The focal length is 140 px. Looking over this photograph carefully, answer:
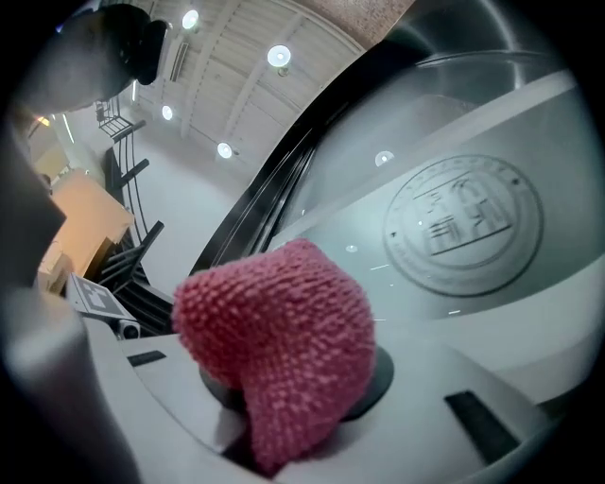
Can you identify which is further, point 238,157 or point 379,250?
point 238,157

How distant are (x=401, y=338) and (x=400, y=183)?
14.1cm

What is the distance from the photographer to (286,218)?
0.381 meters

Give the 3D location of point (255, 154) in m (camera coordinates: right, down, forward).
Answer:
(-1.621, -3.014, 4.465)

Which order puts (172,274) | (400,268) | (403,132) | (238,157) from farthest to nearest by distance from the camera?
(238,157), (172,274), (403,132), (400,268)

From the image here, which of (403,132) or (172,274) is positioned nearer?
(403,132)

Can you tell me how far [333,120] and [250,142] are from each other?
4520 millimetres

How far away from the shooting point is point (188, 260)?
3261mm

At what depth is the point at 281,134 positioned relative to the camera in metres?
3.796

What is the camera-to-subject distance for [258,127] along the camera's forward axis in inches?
145.92

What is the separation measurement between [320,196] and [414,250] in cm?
22.4

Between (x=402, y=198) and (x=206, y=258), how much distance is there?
1.345 metres

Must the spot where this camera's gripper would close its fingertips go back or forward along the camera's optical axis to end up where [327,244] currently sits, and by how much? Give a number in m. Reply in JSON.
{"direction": "forward", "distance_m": 0.073}

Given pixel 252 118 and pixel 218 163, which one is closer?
pixel 252 118

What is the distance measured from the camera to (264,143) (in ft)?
13.483

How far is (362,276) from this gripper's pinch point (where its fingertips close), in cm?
6.3

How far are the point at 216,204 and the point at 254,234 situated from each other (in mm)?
5010

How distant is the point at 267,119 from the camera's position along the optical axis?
3.497m

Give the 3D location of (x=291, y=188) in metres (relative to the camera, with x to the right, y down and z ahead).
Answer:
(-0.036, -0.180, 0.481)

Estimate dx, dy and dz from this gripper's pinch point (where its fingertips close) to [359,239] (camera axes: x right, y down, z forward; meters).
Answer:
(0.066, -0.053, 0.033)

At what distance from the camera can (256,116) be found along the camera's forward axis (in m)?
3.442

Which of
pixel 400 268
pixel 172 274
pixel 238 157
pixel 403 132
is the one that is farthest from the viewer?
pixel 238 157

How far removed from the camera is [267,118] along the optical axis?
136.49 inches

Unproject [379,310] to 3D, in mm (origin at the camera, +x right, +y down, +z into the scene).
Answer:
(55, 50, 88)

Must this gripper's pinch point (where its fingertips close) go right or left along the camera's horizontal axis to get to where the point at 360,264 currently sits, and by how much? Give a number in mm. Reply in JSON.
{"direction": "right", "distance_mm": 60}

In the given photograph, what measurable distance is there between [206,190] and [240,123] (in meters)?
2.510

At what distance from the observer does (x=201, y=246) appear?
360.6cm
